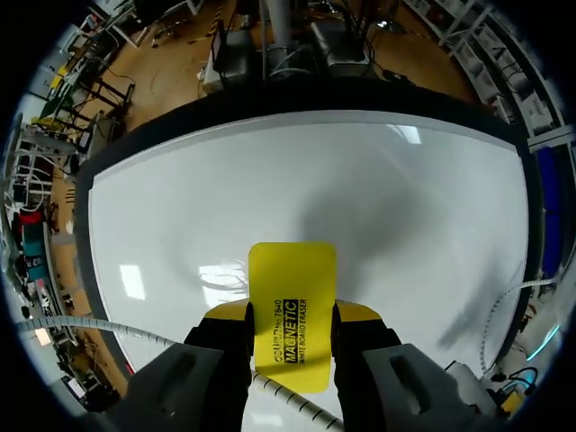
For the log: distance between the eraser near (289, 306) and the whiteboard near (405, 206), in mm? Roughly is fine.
156
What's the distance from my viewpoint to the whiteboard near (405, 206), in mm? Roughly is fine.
172
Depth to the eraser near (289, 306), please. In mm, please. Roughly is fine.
91
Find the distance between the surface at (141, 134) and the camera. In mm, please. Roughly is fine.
193
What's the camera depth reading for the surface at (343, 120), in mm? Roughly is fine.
175
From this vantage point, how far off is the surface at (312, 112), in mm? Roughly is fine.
177
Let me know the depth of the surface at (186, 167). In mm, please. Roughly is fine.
184
